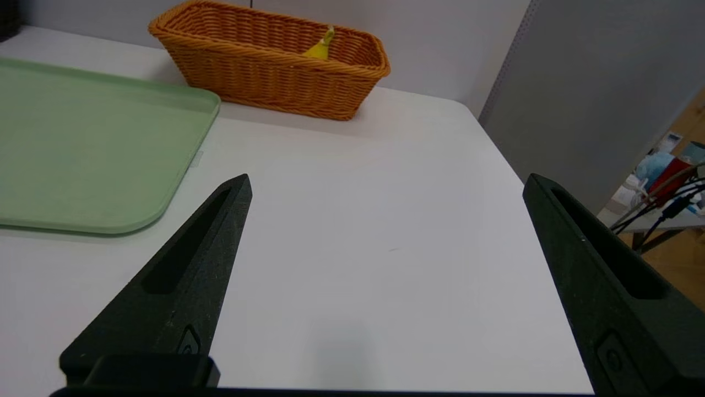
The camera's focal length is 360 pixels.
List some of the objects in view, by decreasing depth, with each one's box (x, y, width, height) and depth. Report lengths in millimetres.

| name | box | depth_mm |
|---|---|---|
| yellow banana | [303, 25, 31, 35] | 520 |
| brown wicker basket | [149, 0, 242, 120] | 418 |
| green tray | [0, 58, 220, 176] | 334 |
| black object | [59, 175, 193, 210] | 69 |
| black object | [523, 174, 182, 221] | 68 |

